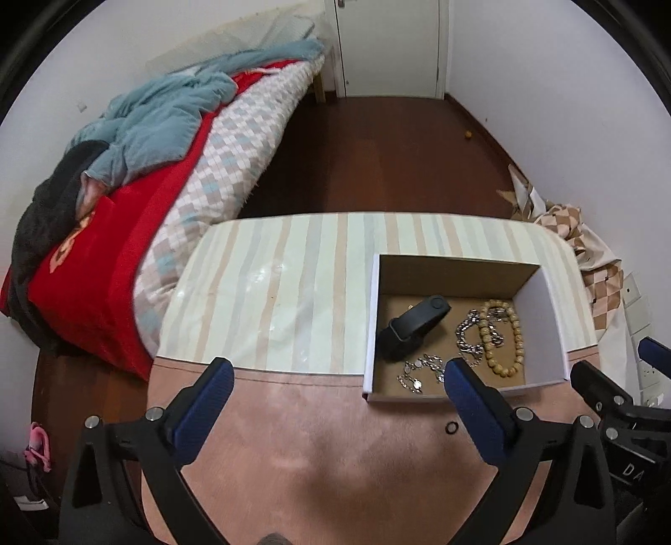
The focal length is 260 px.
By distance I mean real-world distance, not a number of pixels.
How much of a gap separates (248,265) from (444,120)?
1.820 metres

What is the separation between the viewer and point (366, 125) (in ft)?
4.651

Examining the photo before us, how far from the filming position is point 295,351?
0.847ft

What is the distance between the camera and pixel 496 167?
3.660 ft

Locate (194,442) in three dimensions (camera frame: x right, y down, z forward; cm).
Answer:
(-4.8, 5.3, 6.4)

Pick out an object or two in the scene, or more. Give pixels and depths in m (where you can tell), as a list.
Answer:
- striped cloth (293, 273): 0.309 m
- bed (146, 167): 0.424 m
- wooden bead bracelet (503, 339)
- black wristband (412, 325): 0.209 m
- small silver bracelet (420, 371)
- silver chain (468, 336)

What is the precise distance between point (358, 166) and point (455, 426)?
1.195 m

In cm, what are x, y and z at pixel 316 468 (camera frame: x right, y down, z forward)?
(-2.0, 17.1, 19.4)

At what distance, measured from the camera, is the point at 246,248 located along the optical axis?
0.339 meters

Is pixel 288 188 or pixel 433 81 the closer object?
pixel 288 188

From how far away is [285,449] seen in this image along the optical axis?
20.5cm

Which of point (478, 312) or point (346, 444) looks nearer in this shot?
point (346, 444)

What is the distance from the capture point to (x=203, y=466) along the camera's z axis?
193 mm

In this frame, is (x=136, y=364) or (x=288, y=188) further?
(x=288, y=188)

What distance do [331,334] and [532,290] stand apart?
0.223 metres

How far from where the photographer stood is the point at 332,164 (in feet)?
3.894

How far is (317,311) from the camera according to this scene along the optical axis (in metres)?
0.279

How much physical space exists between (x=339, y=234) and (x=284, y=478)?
294mm
